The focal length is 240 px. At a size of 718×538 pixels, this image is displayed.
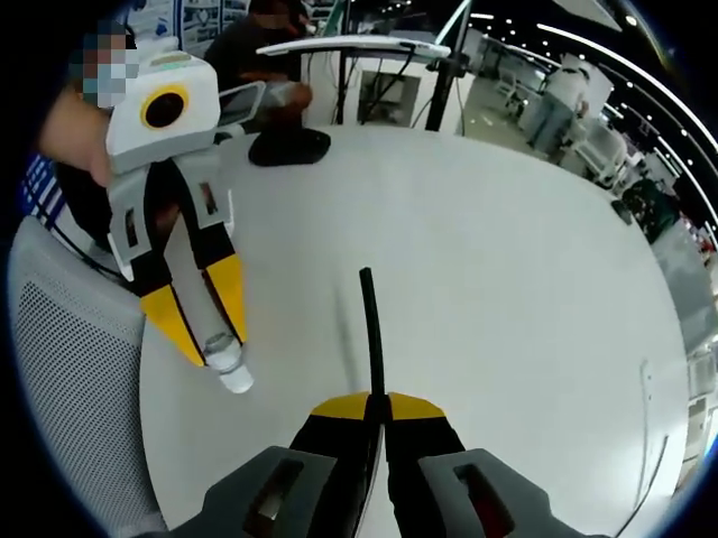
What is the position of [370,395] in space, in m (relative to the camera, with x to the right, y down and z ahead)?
(0.001, 0.054, 0.101)

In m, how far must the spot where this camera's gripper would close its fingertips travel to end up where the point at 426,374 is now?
0.037

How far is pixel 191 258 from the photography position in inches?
6.46

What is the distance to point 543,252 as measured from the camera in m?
0.214

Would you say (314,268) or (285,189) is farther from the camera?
(285,189)

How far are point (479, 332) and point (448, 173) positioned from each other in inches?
7.76

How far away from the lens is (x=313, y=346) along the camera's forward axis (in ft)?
0.470

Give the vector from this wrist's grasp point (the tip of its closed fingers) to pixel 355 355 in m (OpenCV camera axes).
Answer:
(-0.013, -0.013, 0.018)

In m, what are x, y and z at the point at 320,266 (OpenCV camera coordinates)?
(-0.036, -0.009, 0.174)

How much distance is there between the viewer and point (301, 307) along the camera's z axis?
15.6cm

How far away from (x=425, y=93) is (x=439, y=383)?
70.13 inches

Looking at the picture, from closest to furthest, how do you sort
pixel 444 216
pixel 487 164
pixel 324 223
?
1. pixel 324 223
2. pixel 444 216
3. pixel 487 164

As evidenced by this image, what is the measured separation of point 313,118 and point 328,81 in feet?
0.928

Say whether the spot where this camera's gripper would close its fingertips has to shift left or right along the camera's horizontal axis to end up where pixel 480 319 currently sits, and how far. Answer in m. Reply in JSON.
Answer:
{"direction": "right", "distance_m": 0.081}

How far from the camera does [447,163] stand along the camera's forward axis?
272 mm

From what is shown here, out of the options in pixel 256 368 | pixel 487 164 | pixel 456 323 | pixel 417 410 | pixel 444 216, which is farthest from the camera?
pixel 487 164

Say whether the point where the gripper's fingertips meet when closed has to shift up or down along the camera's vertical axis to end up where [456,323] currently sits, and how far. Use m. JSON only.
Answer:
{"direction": "up", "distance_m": 0.030}

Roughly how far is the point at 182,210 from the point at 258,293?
0.081 meters

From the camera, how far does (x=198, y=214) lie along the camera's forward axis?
0.356ft

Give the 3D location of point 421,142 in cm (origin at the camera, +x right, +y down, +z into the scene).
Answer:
(7.4, -19.5, 29.4)

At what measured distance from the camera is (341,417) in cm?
7.7

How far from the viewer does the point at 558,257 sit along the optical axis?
0.215 meters

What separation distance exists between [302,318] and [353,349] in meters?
0.040

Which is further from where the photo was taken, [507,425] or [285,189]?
[285,189]

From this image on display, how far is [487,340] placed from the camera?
0.157 metres

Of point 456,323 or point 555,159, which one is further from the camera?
point 555,159

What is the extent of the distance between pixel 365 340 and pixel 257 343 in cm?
7.1
